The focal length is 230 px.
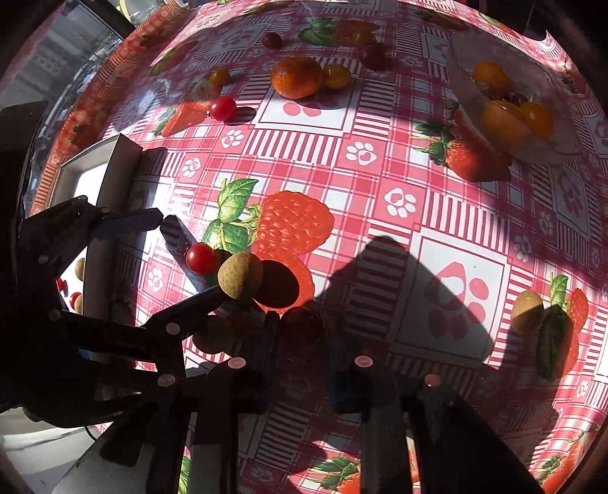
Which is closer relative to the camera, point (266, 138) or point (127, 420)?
point (127, 420)

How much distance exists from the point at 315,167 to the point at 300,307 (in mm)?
86

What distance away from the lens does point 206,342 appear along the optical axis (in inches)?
4.80

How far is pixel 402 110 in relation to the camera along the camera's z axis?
5.14 inches

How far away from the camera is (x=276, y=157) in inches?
5.77

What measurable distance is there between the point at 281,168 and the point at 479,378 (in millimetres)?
189

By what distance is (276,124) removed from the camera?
15.0 centimetres

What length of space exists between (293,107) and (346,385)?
0.178 m

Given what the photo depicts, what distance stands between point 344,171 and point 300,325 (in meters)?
0.096

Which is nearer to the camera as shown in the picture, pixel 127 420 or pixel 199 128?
pixel 127 420

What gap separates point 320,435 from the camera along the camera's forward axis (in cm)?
11.8

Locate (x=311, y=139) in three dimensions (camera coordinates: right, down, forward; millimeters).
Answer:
(9, -81, 143)

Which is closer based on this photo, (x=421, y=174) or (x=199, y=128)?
(x=421, y=174)

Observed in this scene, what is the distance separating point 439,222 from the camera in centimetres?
11.8

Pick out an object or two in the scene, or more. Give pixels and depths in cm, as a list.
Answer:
- dark round fruit [302, 323]: 13.0 cm

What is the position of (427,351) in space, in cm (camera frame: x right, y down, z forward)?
(7.4, 5.3, 11.2)

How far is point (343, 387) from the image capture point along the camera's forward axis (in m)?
0.068

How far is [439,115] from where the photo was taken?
0.124m
